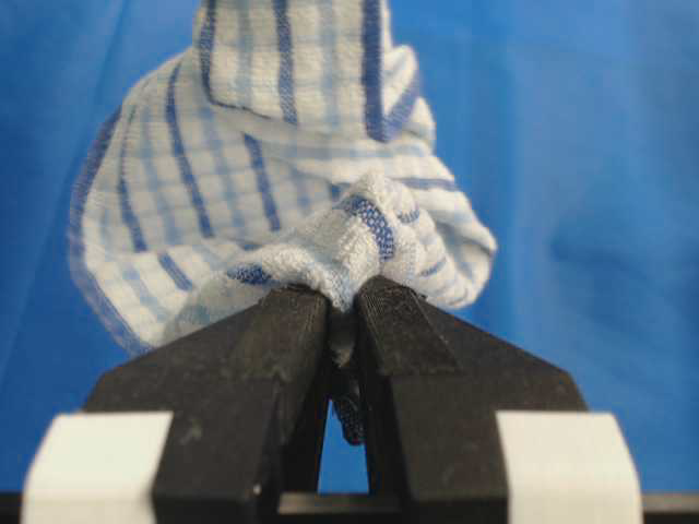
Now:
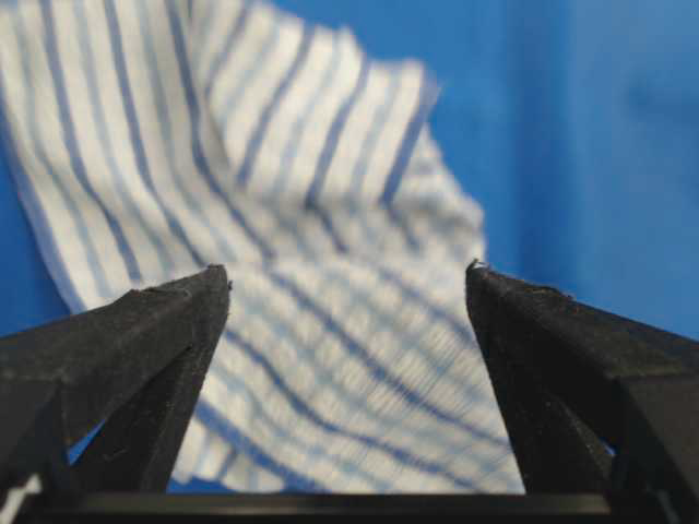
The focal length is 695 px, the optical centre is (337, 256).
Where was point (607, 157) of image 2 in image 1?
[532, 300]
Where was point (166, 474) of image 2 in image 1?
on the gripper
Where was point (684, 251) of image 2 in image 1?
[583, 365]
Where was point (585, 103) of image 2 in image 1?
[518, 262]
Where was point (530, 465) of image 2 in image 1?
on the gripper
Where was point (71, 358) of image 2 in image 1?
on the gripper
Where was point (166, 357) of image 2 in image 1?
on the gripper
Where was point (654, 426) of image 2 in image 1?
on the gripper
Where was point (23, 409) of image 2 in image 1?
on the gripper
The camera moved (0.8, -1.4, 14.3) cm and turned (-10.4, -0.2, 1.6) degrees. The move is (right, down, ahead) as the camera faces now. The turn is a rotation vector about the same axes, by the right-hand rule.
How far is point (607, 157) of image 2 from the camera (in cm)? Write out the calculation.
In image 1: (532, 300)
Lens distortion: small
Corrected for the turn = (532, 300) rotated by (10.4, 0.2, -1.6) degrees = (535, 168)
Disparity in x = 535 - 607 = -72 px
Pixels from centre = 535 - 337 = 198 px
Depth = (focal length * move right - pixels from centre * move ahead) / disparity = (695 * 0.8 - 198 * 14.3) / (-72) = (556 - 2831.4) / (-72) = -2275.4 / (-72) = 31.6 cm
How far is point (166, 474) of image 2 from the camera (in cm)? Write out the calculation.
In image 1: it moves with the camera, so can't triangulate
Depth by eye ~ 13.1 cm
